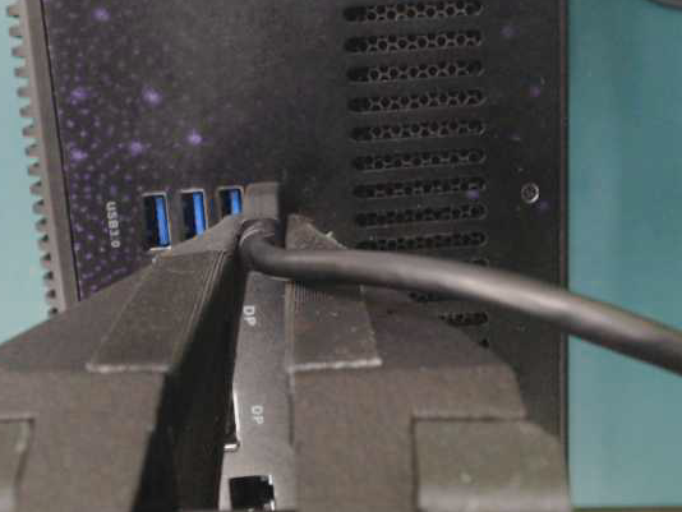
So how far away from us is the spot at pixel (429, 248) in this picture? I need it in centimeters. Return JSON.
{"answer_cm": 18.9}

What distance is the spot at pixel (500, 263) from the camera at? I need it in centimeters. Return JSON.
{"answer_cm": 19.1}

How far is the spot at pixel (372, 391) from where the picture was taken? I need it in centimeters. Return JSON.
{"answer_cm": 9.1}

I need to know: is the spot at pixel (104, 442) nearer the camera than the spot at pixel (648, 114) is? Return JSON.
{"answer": true}

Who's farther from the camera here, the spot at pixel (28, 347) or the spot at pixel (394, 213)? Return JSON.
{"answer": "spot at pixel (394, 213)"}

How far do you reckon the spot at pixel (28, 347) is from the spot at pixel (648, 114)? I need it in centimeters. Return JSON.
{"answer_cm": 34.1}

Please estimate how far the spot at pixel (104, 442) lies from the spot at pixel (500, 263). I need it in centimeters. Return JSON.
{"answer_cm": 12.4}

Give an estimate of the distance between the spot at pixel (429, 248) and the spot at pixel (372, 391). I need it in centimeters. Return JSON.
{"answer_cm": 10.0}

